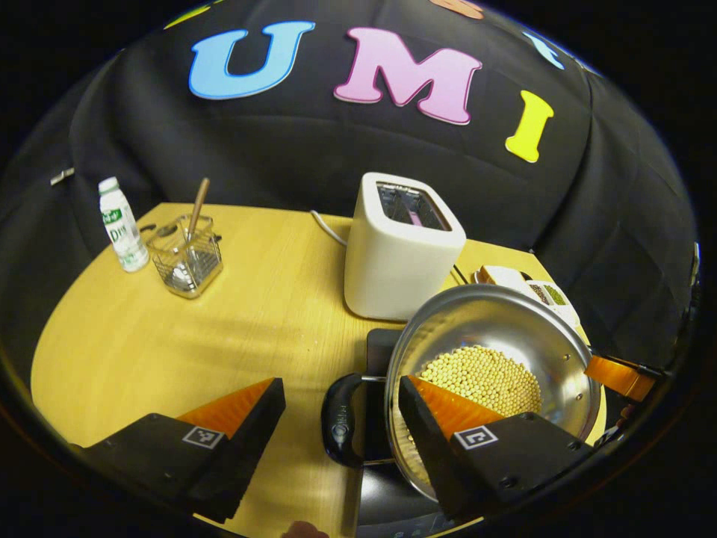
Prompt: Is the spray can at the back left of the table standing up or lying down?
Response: The can is standing upright.

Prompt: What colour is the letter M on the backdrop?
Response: Pink

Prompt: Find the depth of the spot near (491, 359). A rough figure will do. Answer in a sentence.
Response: The spot near (491, 359) is at a depth of 10 in.

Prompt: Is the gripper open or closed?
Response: Open

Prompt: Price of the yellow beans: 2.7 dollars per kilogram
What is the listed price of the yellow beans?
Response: 2.7 dollars per kilogram

